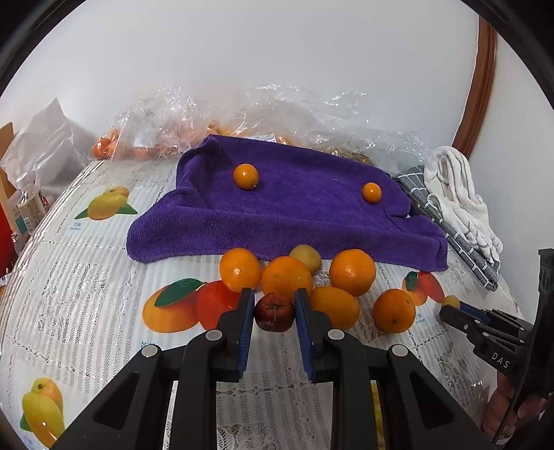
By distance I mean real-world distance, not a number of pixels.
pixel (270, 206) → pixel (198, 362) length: 20.1 centimeters
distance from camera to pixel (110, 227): 17.5 centimeters
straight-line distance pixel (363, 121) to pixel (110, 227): 45.9 centimeters
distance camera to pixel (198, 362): 6.1 centimeters
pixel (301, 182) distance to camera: 30.6 centimeters
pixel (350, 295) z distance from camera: 15.0 centimeters
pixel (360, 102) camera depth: 33.0 centimeters
